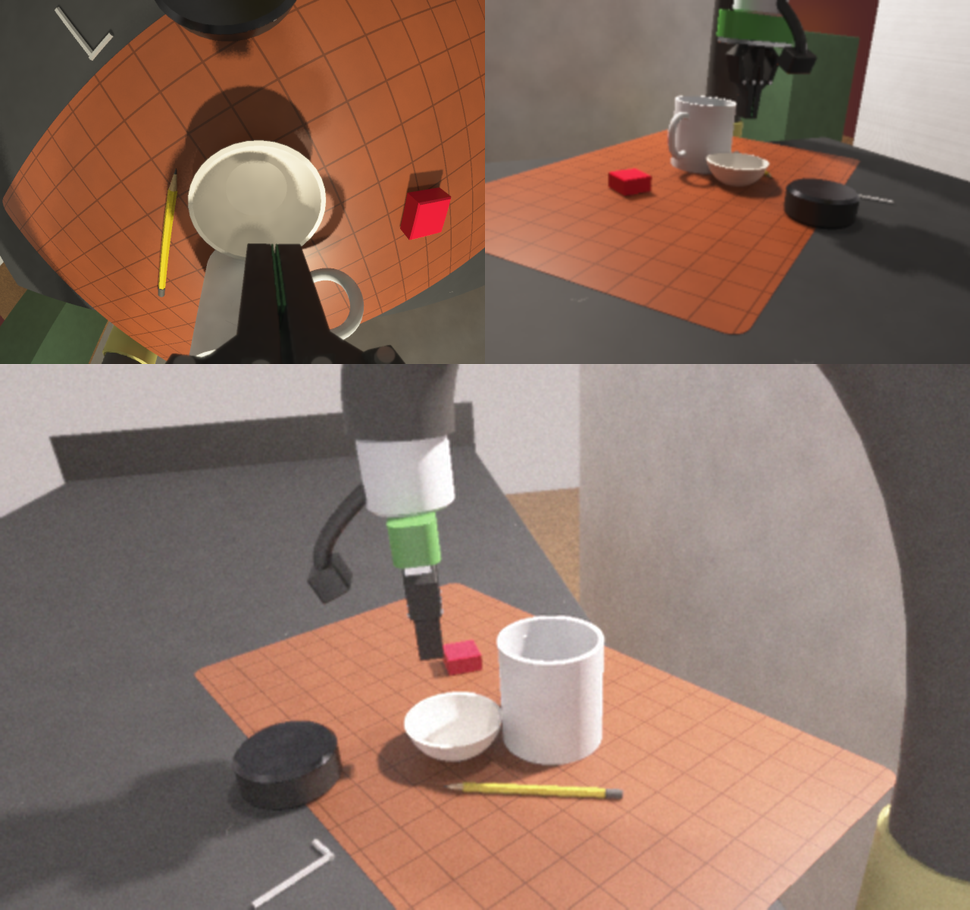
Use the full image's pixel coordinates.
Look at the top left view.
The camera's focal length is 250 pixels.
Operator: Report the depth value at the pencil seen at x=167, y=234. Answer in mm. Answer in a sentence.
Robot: The z-distance from the camera to the pencil seen at x=167, y=234 is 190 mm.
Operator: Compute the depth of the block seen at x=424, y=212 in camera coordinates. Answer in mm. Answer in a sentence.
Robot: The camera is separated from the block seen at x=424, y=212 by 160 mm.
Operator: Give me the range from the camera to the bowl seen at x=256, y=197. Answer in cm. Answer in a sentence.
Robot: In this image, the depth of the bowl seen at x=256, y=197 is roughly 18 cm.
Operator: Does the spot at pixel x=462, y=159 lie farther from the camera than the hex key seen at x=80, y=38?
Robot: Yes.
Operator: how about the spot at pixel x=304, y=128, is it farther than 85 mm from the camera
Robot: Yes.
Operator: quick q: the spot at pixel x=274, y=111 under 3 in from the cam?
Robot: No.
